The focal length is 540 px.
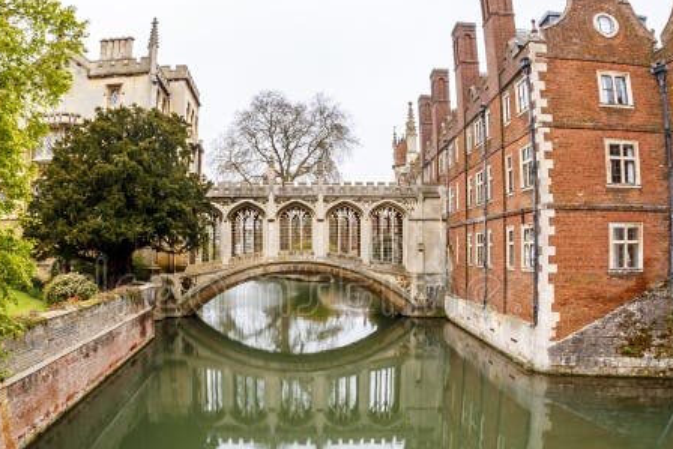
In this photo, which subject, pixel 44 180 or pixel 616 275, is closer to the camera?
pixel 616 275

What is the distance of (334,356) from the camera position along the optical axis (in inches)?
864

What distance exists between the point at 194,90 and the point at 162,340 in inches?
850

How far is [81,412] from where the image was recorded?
1261 centimetres

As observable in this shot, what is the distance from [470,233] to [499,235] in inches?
152

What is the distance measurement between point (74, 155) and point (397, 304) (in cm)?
1735

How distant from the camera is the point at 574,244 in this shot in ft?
54.2

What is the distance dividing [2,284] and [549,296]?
14224 millimetres

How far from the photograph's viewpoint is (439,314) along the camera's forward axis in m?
28.2

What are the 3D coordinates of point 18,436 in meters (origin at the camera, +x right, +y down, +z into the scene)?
(-6.29, 4.18, 9.79)

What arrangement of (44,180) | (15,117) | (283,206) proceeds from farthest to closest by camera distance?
(283,206)
(44,180)
(15,117)

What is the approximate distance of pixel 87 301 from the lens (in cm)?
1452

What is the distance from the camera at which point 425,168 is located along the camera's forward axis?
34.9m

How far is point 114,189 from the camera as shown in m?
19.7

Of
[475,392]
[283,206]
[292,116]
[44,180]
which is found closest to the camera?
[475,392]

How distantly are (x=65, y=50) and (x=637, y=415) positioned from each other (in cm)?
1378

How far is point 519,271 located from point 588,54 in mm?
6902

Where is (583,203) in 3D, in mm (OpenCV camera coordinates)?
(7282, -542, 16790)

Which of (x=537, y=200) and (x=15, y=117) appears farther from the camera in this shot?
(x=537, y=200)

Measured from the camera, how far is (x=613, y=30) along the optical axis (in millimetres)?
17786

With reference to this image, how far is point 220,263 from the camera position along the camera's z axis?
90.7ft

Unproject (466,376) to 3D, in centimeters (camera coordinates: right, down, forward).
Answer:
(406, 487, 1705)
